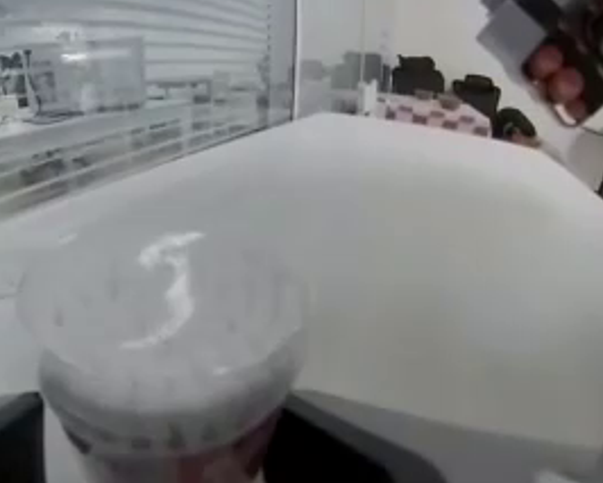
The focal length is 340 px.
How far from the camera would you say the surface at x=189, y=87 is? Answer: Roughly 18.1 in.
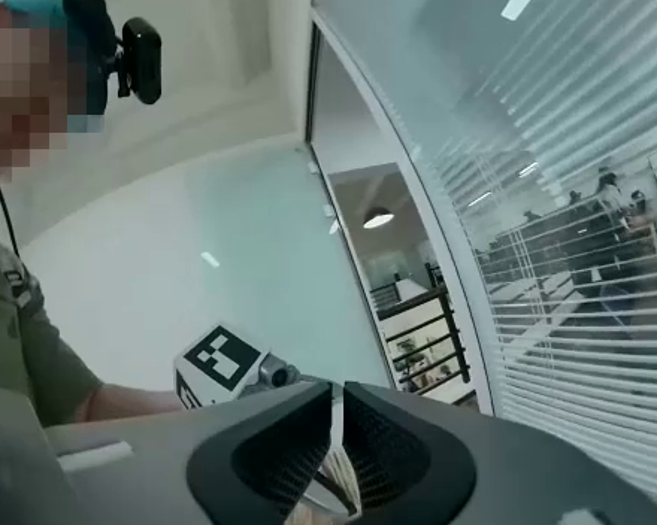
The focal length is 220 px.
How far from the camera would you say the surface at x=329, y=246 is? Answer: Roughly 56.9 in.
